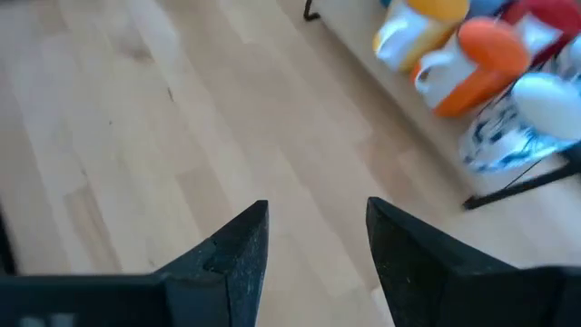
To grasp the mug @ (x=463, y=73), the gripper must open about 0.08 m.
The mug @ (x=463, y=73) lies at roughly 0.33 m from the camera.
